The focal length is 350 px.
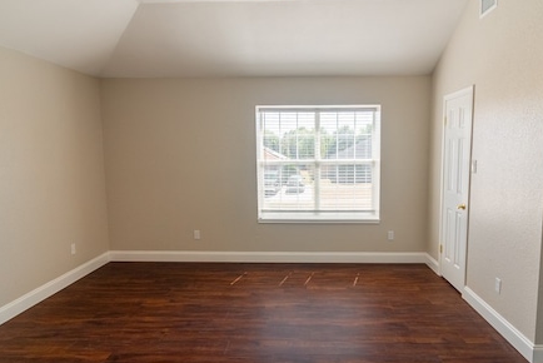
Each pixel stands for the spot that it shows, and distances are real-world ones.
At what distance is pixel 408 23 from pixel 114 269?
458 cm

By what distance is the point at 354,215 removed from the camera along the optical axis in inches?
186

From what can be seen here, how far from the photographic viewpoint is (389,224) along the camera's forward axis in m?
4.58

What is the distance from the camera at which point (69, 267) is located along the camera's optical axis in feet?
13.9

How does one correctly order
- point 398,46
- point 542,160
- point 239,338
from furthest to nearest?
point 398,46, point 239,338, point 542,160

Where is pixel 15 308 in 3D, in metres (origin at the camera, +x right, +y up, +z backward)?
(-2.36, -1.19, -3.40)

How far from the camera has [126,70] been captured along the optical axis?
15.4 feet

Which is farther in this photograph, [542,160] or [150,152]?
[150,152]

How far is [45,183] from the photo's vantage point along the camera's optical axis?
3.88m

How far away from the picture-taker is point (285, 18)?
3719mm

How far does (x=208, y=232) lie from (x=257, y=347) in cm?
239

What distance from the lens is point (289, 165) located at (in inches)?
188

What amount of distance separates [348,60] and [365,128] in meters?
0.91

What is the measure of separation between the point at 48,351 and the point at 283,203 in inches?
117

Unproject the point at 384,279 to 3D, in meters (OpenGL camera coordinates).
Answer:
(1.34, -1.16, -4.01)

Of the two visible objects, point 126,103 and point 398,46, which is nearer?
point 398,46

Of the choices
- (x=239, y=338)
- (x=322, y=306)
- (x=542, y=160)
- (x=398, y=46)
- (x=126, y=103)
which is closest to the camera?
(x=542, y=160)

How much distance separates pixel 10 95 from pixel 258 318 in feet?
10.0

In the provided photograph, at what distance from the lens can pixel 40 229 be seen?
3.78 m

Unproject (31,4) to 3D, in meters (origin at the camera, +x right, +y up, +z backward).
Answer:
(-1.91, 1.42, -3.03)

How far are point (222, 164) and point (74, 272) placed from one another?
7.11 feet

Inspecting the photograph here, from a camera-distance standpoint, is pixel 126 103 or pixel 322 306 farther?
pixel 126 103

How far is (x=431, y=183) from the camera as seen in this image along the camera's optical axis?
4365 millimetres
